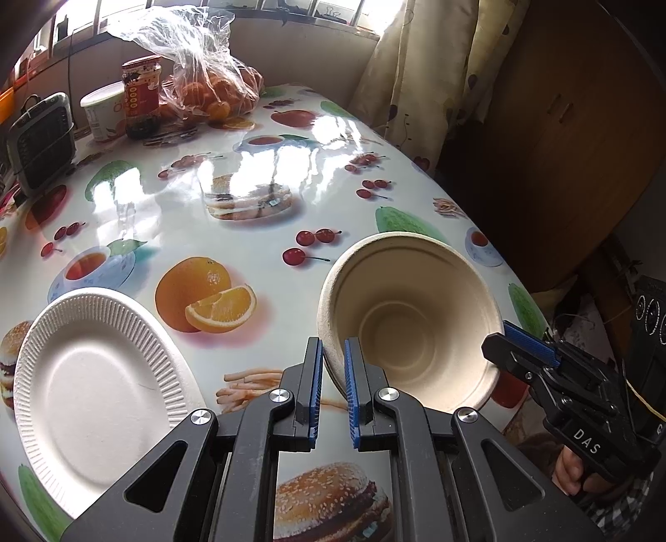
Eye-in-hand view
pixel (411, 333) z distance from camera = 19 centimeters.
viewer distance to pixel (302, 372) = 9 centimeters.
camera-to-pixel (186, 245) distance = 20 centimeters.
